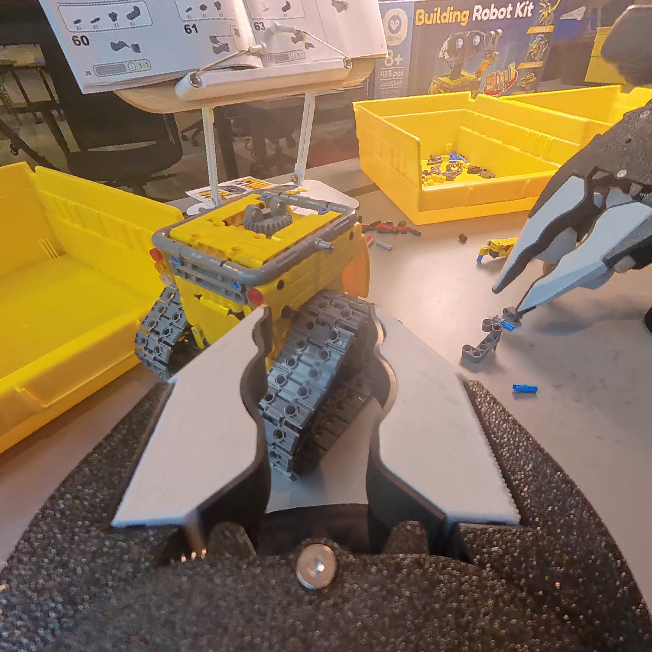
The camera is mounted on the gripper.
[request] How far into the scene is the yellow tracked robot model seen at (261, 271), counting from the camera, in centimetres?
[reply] 16.4 centimeters.
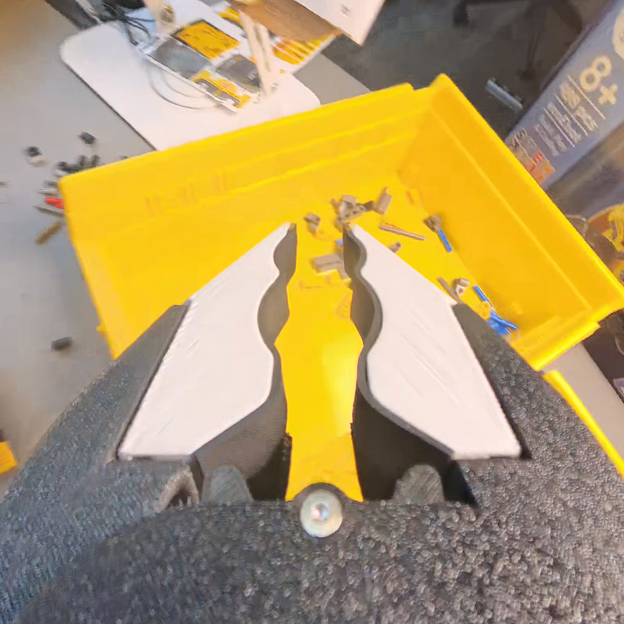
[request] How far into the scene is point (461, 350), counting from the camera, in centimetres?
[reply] 8.2 centimeters.
